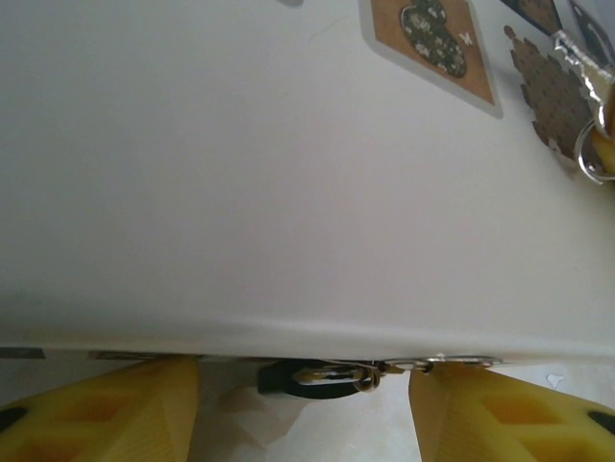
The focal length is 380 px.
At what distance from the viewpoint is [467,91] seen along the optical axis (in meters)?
0.077

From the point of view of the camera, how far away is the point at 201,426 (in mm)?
106

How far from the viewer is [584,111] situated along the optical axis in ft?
0.334

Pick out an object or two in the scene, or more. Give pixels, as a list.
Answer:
- padlock [288,377]
- metal ring [588,159]

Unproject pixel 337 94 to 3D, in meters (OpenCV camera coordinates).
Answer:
(0.006, -0.022, 0.059)

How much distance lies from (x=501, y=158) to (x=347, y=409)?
0.321 ft

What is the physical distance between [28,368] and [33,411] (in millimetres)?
36

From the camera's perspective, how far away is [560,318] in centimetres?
6.9

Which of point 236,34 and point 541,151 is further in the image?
point 541,151

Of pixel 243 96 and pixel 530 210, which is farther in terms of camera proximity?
pixel 530 210

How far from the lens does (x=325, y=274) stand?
0.162ft

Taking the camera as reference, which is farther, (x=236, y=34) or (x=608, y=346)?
(x=608, y=346)

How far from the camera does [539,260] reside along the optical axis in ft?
0.234

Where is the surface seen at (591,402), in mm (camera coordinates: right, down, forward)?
(52, 30, 67)

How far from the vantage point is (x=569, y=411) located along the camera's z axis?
0.064 m

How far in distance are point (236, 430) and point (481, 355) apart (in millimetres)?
78

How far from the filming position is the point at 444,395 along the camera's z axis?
0.241 feet

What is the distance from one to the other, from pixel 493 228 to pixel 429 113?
2.4 cm
